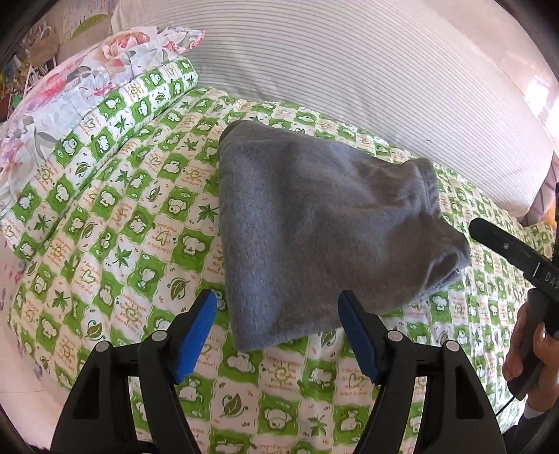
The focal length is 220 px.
1. Find the distance between the green-and-white patterned bedspread at pixel 115,224 and the camera. In m, please. Leave out the unit.
0.193
2. Find the distance between the surface at 119,135 and the camera. In m, please. Leave out the unit.
0.221
3. Find the distance between the grey fleece pants at pixel 314,224 and the camera. In m, please. Leave out the unit.
0.183
4. Find the distance between the surface at 267,345 and the camera. In m, please. Leave out the unit.
0.133
